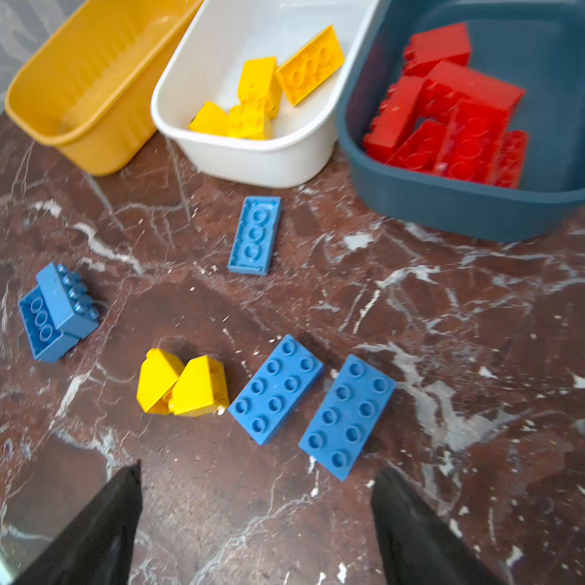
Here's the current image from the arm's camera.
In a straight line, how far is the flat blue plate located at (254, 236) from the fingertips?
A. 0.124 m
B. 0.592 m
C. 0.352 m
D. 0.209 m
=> D.
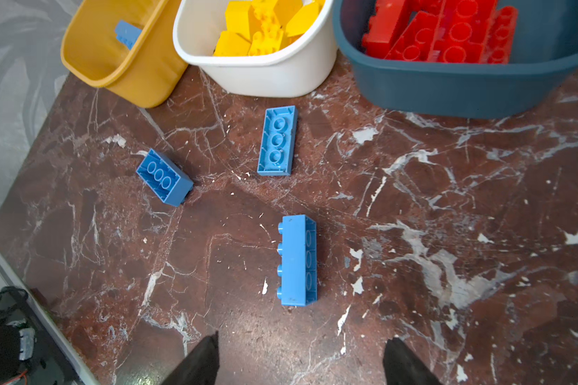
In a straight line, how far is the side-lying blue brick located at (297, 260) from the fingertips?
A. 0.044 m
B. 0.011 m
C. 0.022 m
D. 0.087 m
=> D.
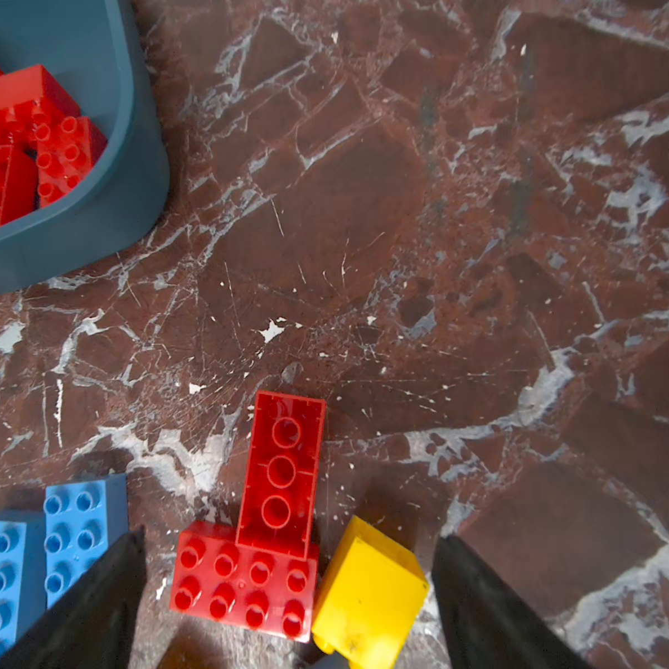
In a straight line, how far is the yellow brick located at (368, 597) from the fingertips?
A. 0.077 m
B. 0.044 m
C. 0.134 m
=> A.
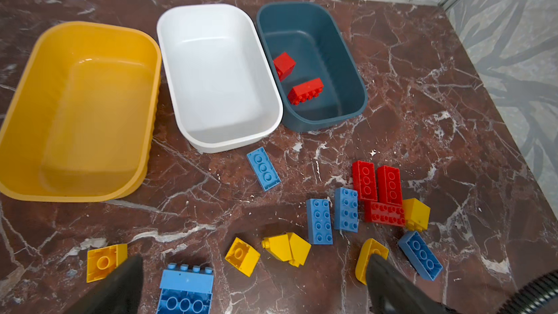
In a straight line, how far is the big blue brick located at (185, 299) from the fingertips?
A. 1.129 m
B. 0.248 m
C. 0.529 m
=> B.
